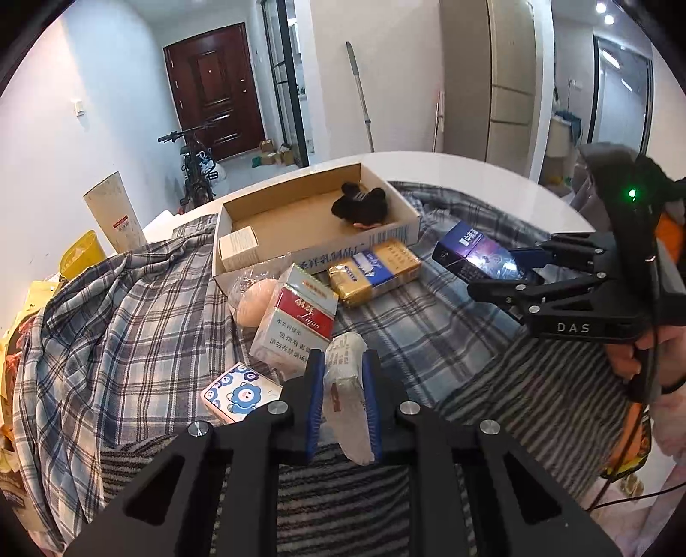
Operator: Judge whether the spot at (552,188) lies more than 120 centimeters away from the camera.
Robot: Yes
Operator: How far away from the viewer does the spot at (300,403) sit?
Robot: 8.2 centimeters
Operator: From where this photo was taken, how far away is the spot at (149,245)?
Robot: 34.5 centimeters
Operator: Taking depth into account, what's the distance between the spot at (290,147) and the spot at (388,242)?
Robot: 294.8 centimeters
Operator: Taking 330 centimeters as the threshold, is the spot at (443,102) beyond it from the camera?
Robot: No
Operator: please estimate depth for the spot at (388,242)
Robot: 28.3 centimeters
